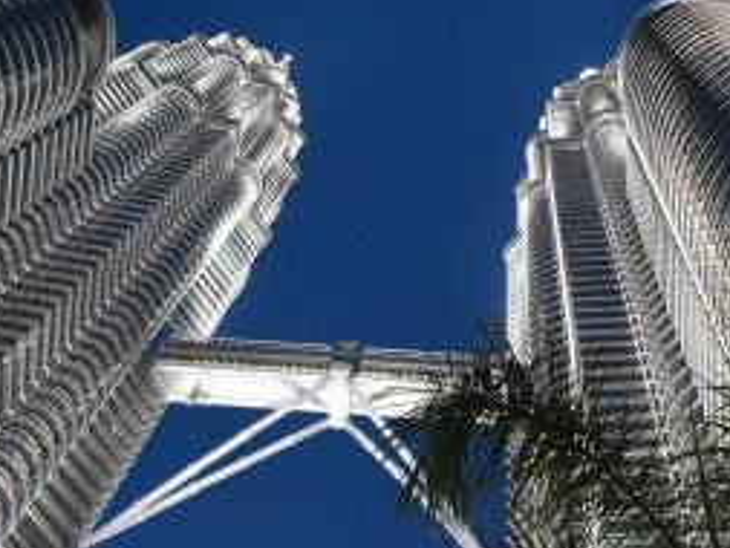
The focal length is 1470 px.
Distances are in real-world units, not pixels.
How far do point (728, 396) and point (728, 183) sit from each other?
3617 cm

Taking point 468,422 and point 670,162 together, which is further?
point 670,162

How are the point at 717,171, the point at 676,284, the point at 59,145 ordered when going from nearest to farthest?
the point at 717,171 < the point at 676,284 < the point at 59,145

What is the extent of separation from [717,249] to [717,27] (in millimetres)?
21950

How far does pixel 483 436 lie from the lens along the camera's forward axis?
13509mm

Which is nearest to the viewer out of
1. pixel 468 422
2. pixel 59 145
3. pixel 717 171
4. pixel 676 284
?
pixel 468 422

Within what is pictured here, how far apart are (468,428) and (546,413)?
733 mm

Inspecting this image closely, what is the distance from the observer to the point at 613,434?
1582 centimetres

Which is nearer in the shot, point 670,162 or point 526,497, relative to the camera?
point 526,497

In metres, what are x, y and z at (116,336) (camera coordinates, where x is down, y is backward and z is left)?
(3.28, -77.49, 12.92)

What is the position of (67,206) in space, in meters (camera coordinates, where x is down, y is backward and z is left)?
(-3.56, -79.71, 15.79)

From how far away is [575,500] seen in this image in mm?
13298

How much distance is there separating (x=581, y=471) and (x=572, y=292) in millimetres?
62907

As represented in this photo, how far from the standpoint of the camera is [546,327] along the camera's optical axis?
235 feet

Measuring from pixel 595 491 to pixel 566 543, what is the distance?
0.56 metres

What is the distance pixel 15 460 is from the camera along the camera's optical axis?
214 ft

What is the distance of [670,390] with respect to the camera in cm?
6210

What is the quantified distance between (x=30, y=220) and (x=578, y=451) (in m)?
64.9

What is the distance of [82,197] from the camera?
8135cm

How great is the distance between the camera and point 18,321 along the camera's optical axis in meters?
68.7

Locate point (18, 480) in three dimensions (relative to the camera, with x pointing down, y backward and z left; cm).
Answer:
(912, -6522, 1522)

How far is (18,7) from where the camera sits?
62.6 m

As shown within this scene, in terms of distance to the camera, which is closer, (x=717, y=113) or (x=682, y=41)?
(x=717, y=113)
